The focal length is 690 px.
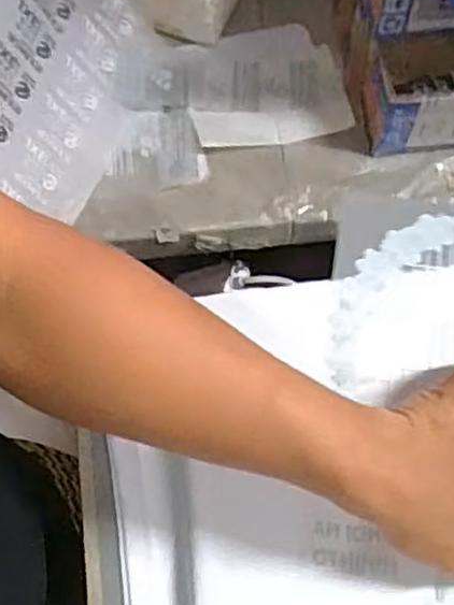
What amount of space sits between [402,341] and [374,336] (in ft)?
0.06

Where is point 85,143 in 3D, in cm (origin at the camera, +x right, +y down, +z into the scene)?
(-12.5, -13.7, 67.0)

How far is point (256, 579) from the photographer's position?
0.40 metres

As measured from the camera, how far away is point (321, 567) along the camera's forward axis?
0.40 meters

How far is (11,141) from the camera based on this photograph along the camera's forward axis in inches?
23.75

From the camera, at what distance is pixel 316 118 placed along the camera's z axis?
694mm

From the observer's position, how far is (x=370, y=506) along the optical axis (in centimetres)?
34.4

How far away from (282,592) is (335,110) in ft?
1.54

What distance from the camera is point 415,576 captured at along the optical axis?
1.289ft

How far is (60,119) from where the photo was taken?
2.139ft

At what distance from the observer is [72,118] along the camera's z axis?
0.66 metres

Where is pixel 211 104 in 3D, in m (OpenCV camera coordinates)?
(-0.012, -0.180, 0.702)

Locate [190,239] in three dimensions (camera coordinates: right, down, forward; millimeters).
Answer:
(-31, -53, 662)

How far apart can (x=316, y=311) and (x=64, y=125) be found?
31.3 cm

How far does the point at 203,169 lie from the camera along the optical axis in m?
0.67

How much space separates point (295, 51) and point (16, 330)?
0.51m
